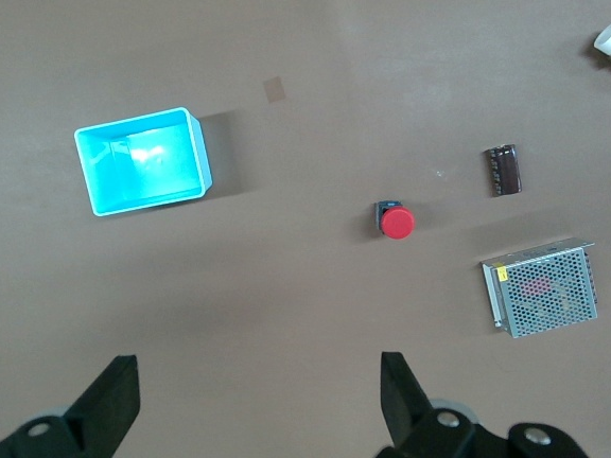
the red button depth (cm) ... 48.1
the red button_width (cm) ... 3.8
